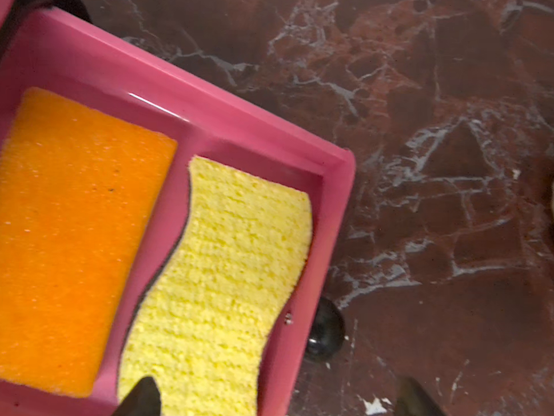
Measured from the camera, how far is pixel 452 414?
233 millimetres

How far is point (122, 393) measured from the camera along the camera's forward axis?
0.17 metres

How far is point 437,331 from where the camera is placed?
241 mm

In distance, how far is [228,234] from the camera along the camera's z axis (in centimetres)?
19.4

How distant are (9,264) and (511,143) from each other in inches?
11.74

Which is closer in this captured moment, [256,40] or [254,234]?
[254,234]

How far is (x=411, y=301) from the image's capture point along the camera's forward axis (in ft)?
0.80

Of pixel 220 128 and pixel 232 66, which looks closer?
pixel 220 128

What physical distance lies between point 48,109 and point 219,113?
8.0 cm

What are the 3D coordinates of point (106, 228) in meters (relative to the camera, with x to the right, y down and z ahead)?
(-0.080, 0.008, 0.181)

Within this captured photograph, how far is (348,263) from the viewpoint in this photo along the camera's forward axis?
0.818 feet

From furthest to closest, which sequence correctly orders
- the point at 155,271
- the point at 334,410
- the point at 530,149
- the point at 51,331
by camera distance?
the point at 530,149, the point at 334,410, the point at 155,271, the point at 51,331

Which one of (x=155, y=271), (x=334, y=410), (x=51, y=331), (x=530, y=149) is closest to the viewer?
(x=51, y=331)

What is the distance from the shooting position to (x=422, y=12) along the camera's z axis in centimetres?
28.1

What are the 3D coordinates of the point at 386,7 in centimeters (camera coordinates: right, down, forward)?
(8.3, -14.2, 28.2)

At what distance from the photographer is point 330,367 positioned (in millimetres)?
239

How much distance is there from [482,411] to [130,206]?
0.735 ft

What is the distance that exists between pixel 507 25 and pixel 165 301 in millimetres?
294

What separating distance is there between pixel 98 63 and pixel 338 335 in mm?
175

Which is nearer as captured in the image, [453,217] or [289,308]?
[289,308]

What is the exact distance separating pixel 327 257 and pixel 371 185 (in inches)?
3.45

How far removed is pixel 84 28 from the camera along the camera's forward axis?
171 mm

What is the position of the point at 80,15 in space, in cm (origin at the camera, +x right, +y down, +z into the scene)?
(-9.9, -9.0, 18.5)
